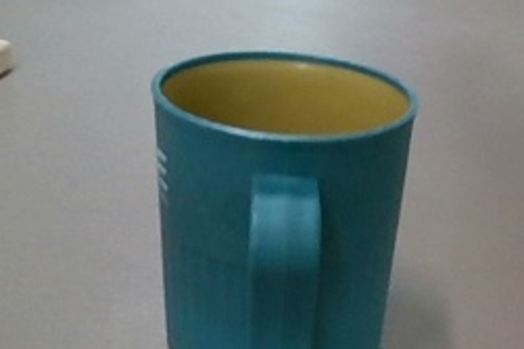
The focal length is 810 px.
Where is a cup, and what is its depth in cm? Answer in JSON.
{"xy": [280, 145], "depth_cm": 21.4}
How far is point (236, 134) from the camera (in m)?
0.21
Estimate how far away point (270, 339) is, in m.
0.22
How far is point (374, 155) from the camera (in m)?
0.23
